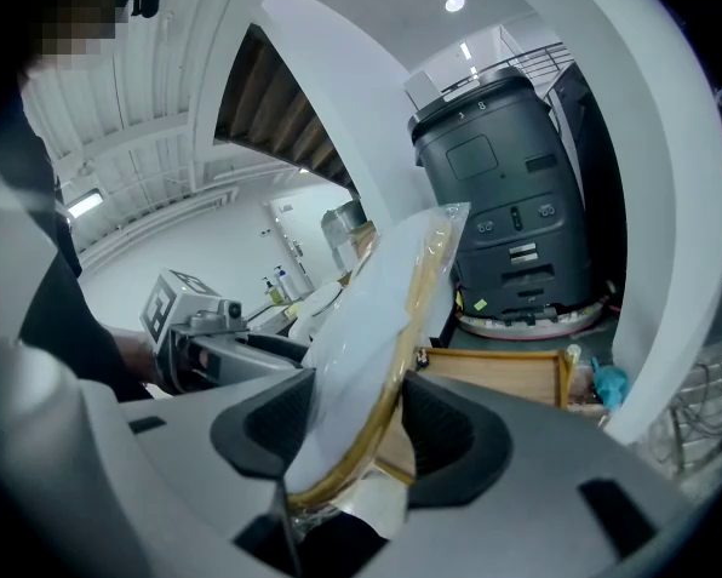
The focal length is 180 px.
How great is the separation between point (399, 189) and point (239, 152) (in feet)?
7.648

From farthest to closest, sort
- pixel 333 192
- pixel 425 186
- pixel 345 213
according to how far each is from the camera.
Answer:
pixel 333 192 > pixel 345 213 > pixel 425 186

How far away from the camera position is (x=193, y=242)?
88.62 inches

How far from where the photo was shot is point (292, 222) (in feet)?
11.012

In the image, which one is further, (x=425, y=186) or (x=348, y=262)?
(x=348, y=262)

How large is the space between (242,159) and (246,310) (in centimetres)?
231.9

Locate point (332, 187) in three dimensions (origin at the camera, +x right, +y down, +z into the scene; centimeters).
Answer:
(-67.6, -240.7, 397.5)

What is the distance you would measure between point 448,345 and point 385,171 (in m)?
0.917

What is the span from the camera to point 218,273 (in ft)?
8.111

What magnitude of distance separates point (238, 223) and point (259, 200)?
2.063 feet

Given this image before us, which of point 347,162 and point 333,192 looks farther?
point 333,192

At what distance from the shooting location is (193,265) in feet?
7.328

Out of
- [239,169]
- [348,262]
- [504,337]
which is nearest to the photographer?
[504,337]

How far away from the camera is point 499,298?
66.9cm

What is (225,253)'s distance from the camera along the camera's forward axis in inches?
101.18

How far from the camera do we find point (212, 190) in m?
2.122

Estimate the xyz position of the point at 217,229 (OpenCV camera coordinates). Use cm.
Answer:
(-238.2, -97.8, 250.7)

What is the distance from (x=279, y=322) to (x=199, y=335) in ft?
1.839

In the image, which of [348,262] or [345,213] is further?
[345,213]

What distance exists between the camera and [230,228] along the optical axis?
2648 mm

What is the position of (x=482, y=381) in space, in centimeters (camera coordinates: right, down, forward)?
(24.0, 18.3, 30.2)

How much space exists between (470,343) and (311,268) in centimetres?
314.2

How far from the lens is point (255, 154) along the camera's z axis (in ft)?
6.855
